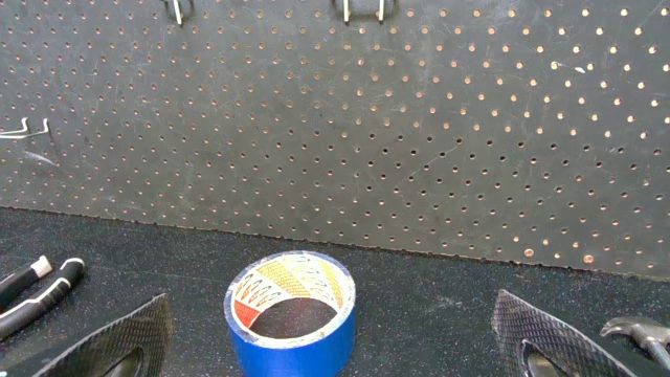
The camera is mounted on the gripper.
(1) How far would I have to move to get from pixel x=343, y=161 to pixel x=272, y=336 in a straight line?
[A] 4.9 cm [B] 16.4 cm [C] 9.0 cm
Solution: [B]
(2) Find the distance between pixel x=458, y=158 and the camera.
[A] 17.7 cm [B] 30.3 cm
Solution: [B]
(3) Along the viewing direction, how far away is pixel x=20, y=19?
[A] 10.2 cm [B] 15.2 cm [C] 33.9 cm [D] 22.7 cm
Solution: [C]
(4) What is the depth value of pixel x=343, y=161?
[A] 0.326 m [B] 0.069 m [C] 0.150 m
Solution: [A]
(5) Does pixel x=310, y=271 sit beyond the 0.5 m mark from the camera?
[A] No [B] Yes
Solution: [A]
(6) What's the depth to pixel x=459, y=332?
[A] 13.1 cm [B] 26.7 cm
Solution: [B]
